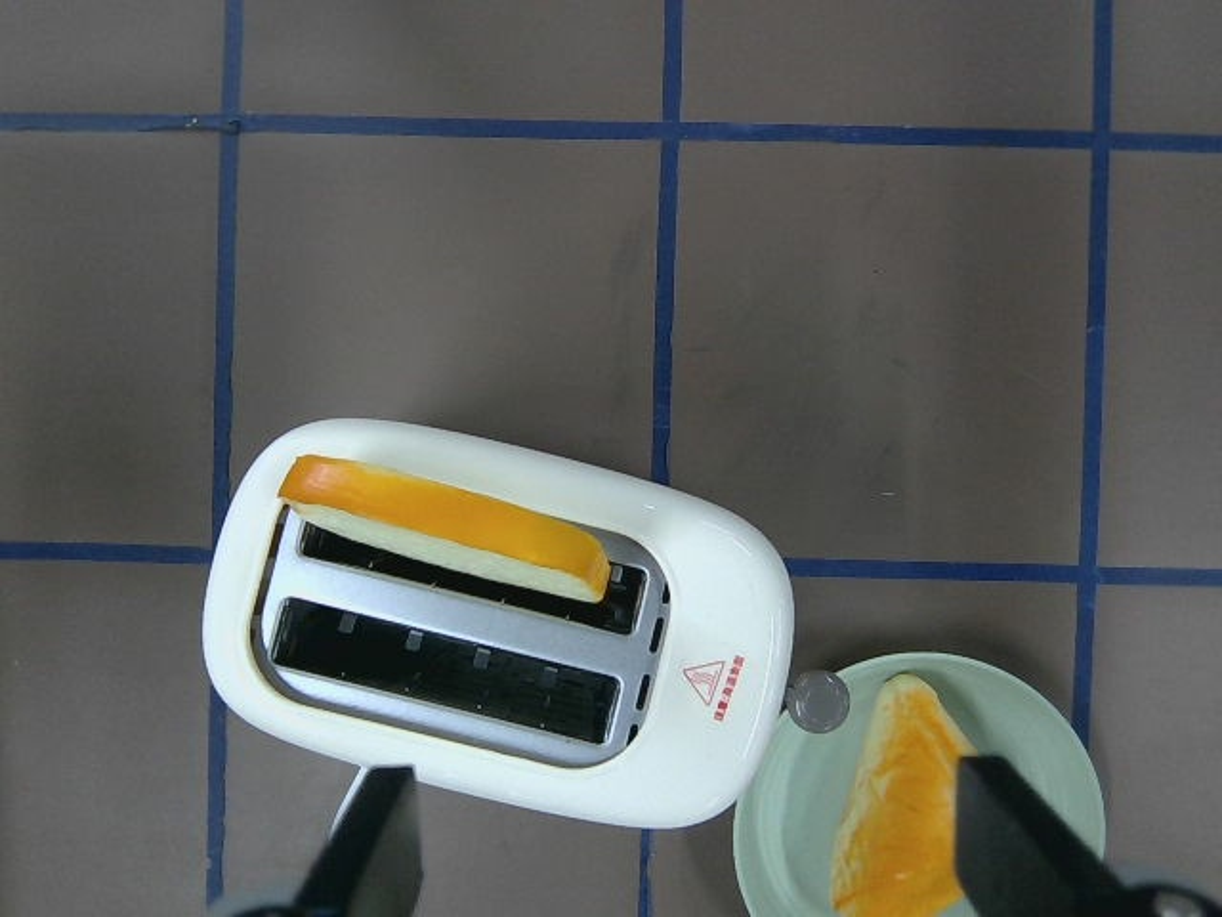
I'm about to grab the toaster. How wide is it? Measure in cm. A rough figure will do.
about 13 centimeters
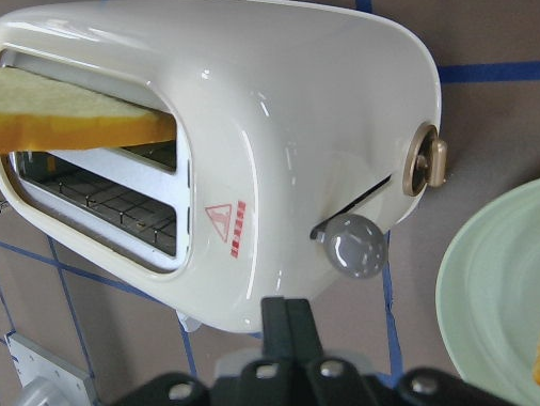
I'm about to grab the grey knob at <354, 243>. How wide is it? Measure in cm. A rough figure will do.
about 2 centimeters
